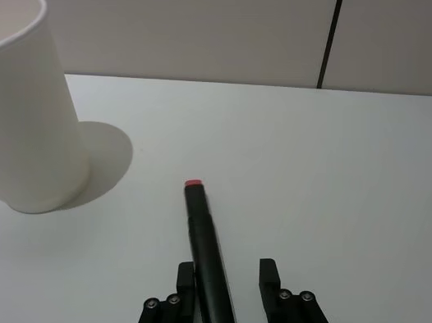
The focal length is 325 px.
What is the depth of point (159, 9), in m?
0.277
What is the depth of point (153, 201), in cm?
23.2
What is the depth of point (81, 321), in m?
0.181
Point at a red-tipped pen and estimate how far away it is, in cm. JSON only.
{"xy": [203, 233], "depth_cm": 17.1}
